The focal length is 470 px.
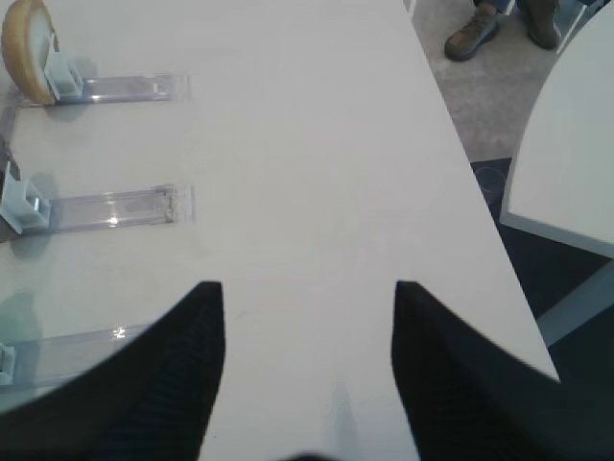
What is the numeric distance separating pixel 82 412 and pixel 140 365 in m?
0.016

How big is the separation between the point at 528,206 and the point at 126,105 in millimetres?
430

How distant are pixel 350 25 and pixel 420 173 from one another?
232mm

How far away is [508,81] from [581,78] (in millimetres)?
1253

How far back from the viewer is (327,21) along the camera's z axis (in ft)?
1.890

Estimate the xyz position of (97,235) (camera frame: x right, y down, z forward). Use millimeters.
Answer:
(-178, 17, 396)

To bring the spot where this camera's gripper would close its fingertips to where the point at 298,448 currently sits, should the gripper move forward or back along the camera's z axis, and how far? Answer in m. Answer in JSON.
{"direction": "forward", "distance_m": 0.199}

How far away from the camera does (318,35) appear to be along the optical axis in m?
0.560

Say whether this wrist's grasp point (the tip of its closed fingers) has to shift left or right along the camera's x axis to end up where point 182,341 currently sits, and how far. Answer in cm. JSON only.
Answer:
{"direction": "left", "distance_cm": 2.3}

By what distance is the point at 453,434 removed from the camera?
0.079 m

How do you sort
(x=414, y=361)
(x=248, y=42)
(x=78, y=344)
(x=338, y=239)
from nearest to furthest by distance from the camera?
(x=414, y=361) → (x=78, y=344) → (x=338, y=239) → (x=248, y=42)

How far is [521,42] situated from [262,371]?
1.971m

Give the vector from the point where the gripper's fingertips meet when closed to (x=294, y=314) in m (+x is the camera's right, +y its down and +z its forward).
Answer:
(-0.012, 0.053, 0.248)

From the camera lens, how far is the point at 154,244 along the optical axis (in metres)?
0.395

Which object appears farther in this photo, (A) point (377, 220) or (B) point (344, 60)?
(B) point (344, 60)

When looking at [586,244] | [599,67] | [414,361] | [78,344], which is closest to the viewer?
[414,361]

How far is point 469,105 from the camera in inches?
66.30

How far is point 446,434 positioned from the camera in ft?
0.271

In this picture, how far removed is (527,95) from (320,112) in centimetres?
150.7

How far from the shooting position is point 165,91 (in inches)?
19.36

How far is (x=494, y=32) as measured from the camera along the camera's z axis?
1.900 meters

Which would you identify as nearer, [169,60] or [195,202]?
[195,202]

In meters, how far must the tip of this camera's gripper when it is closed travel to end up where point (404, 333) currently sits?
0.026

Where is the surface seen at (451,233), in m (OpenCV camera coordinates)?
(0.127, 0.016, 0.422)

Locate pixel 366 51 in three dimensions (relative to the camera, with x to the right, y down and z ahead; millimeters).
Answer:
(67, -192, 550)

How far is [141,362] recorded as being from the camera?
79 mm
